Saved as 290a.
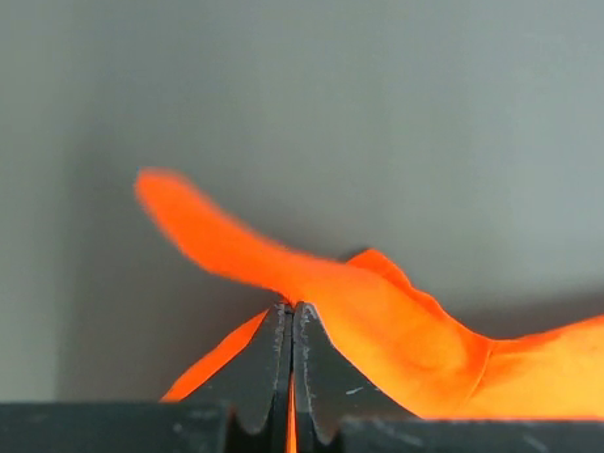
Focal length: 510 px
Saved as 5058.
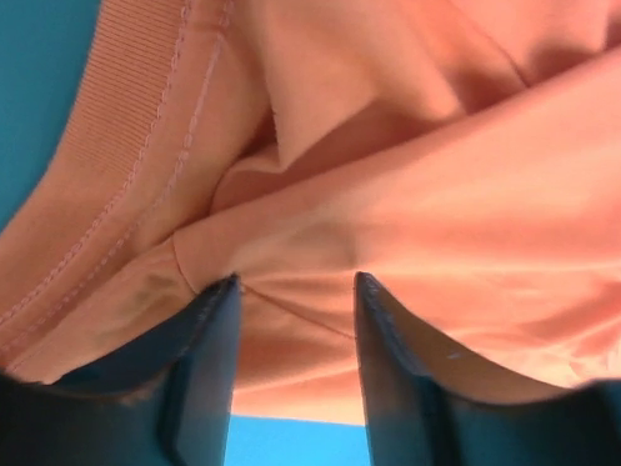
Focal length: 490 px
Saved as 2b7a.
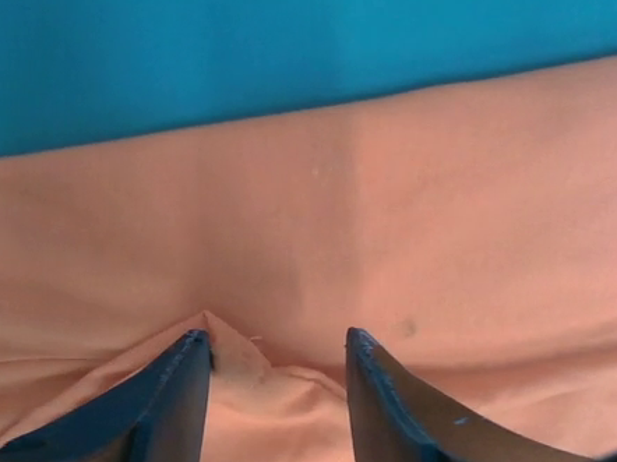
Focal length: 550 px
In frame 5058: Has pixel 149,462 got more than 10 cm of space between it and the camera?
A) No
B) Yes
A

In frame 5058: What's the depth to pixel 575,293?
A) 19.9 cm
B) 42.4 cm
A

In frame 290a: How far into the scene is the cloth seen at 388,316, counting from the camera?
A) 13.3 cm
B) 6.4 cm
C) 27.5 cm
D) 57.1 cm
C

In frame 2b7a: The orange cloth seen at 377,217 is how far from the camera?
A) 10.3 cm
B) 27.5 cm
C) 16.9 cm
C

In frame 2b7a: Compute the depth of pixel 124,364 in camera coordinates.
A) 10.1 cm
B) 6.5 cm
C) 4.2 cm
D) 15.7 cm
D

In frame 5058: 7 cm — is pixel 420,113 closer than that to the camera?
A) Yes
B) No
B

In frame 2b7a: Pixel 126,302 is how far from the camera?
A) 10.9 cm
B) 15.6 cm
B

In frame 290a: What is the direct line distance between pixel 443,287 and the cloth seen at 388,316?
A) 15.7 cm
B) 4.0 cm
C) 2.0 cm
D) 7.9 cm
B

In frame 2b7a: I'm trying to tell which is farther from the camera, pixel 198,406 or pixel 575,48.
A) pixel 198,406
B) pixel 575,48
B

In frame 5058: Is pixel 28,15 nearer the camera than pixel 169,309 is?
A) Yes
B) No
A

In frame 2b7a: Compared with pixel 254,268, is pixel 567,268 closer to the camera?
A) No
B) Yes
A

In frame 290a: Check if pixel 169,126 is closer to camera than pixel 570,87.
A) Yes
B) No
A

